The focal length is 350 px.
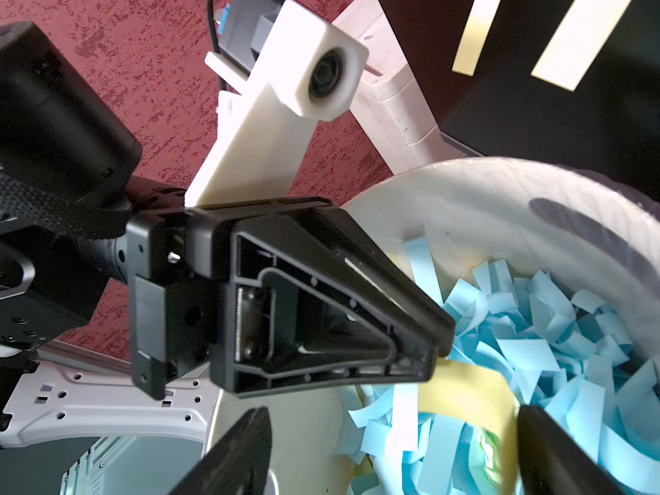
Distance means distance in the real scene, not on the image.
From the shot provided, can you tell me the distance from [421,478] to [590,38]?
0.221 meters

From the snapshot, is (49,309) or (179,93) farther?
(179,93)

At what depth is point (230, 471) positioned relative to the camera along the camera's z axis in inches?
3.16

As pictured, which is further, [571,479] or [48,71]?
[48,71]

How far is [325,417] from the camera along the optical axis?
0.288 m

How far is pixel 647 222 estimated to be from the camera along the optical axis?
0.126 meters

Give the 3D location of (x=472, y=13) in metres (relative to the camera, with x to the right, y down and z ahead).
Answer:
(0.077, -0.119, 0.172)

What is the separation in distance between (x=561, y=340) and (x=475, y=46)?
17.7 cm

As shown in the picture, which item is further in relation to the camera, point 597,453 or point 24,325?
point 24,325

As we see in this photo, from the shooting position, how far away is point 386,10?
0.894ft

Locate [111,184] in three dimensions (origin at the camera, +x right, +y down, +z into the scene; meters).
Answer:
(-0.097, -0.027, 0.176)

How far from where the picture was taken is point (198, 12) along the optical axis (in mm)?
516

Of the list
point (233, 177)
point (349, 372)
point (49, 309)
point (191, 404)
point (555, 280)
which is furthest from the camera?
point (191, 404)

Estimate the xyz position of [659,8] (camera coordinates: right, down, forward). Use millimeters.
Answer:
(122, -82, 106)

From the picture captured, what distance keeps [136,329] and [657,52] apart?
0.757ft

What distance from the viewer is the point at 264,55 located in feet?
0.437

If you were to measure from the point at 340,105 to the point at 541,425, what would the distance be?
0.134m

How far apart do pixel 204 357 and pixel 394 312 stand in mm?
86

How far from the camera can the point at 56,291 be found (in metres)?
0.213

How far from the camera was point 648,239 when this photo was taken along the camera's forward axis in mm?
130

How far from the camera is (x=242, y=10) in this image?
13.6cm

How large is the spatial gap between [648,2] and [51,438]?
52.9cm

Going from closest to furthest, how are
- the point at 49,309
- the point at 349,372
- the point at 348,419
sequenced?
the point at 349,372 → the point at 49,309 → the point at 348,419
